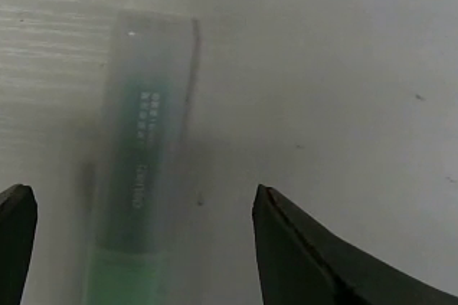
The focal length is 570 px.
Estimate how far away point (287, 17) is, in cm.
16.4
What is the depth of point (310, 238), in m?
0.106
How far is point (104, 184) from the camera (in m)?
0.176
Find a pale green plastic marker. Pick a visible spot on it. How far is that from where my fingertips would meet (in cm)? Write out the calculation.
Where the fingertips would meet: pixel (143, 199), depth ≈ 14.9 cm
Pale green plastic marker: pixel (153, 55), depth ≈ 16.7 cm
Ahead = object depth − fingertip depth = 16.7 − 14.9 = 1.8 cm
Right of the fingertips ≈ 0.2 cm
Down from the fingertips ≈ -4.1 cm
Distance = √(ahead² + right² + down²) = √(1.8² + 0.2² + (-4.1)²) = 4.5 cm
